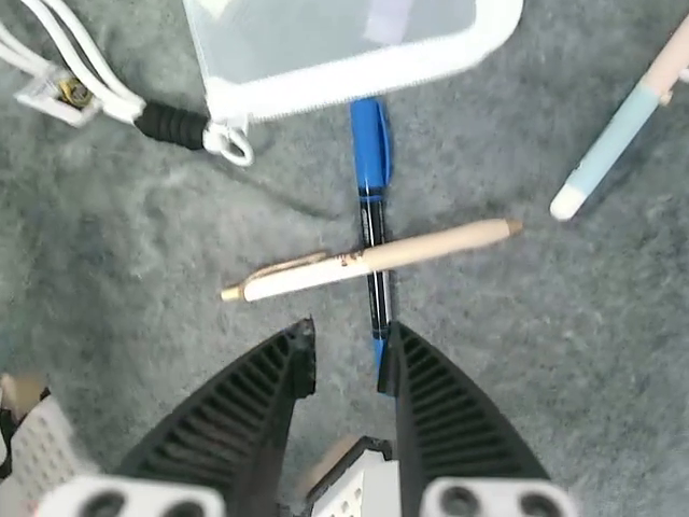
Give me the range from the camera to the spot at pixel 423,40. Answer in centimeters. Roughly 21.2 centimeters.
For this image, determine the depth of the spot at pixel 271,433. Answer in centimeters. That's 9.8 centimeters.
How long would a straight line from the translucent white pouch seen at 334,43 to the beige pen seen at 371,259 be (centimeters)? Around 9.7 centimeters.
What's the spatial distance between the pale blue pen seen at 619,135 and the spot at pixel 552,264 (centimeters)? About 6.3 centimeters apart.
Is it the spot at pixel 495,465 or the pale blue pen seen at 619,135 that's farther from the camera? The pale blue pen seen at 619,135, by depth.
Which is closer to where the photo was taken from, the spot at pixel 551,467 or the spot at pixel 409,58? The spot at pixel 409,58 is nearer the lens.
Can you tell how far the translucent white pouch seen at 334,43 is from the camera (centimeters)? 21.5 centimeters from the camera.
So how far away from us is the beige pen seen at 371,259 in this picture (centimeters)? 21.9 centimeters, roughly.
